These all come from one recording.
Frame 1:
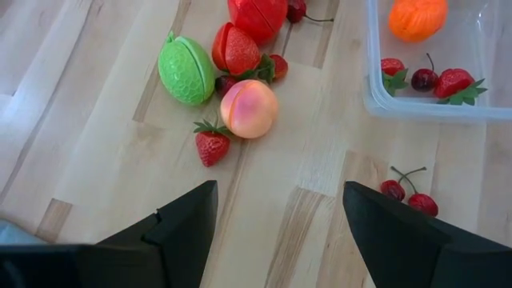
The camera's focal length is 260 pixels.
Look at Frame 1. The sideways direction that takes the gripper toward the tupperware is right.
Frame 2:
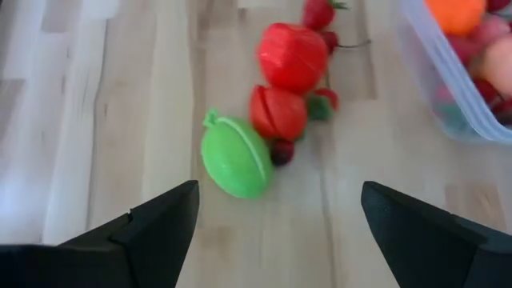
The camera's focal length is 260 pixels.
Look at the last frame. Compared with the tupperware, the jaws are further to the left in the image.
